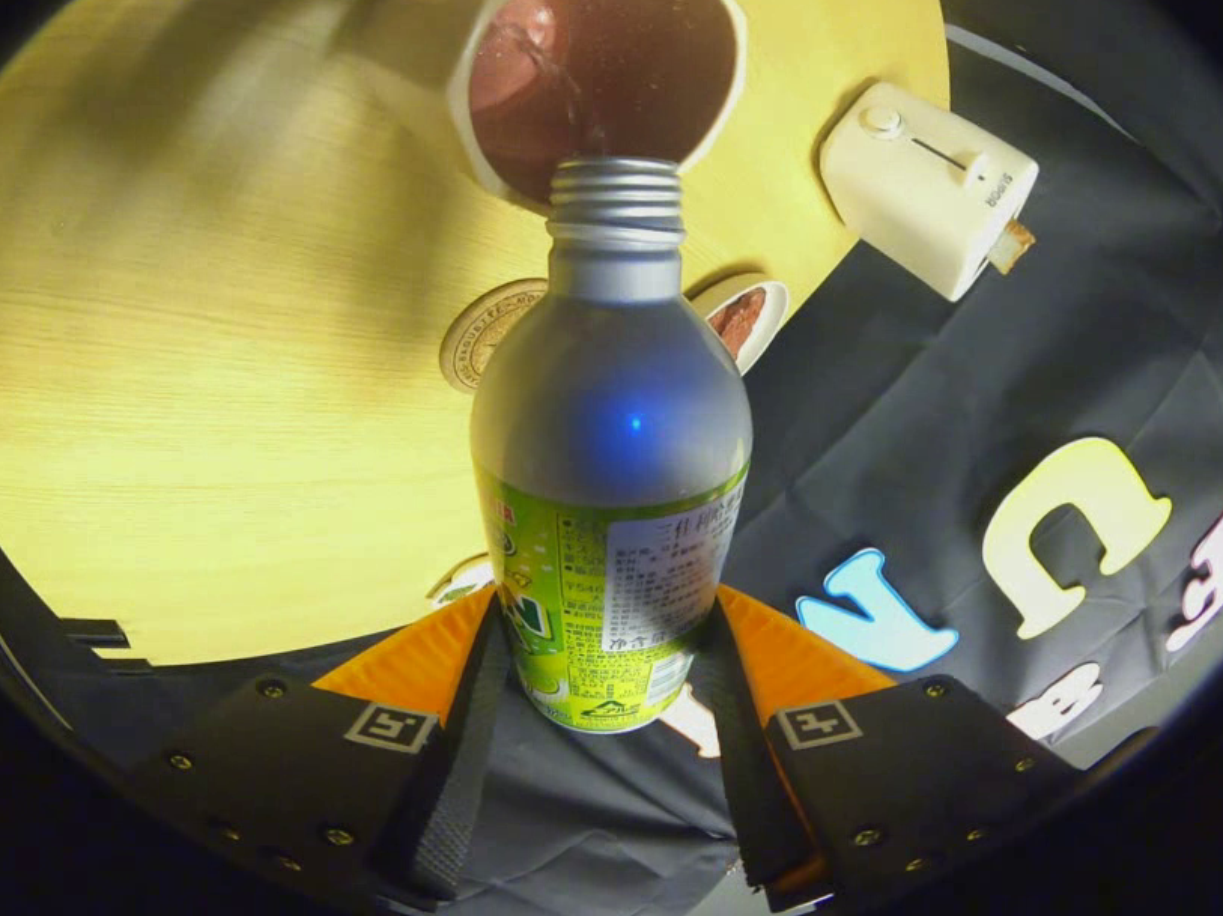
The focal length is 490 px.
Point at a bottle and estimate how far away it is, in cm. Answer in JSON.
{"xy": [609, 405], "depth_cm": 8.2}
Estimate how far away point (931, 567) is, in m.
0.561
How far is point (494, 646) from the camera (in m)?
0.113
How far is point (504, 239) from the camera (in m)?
0.264
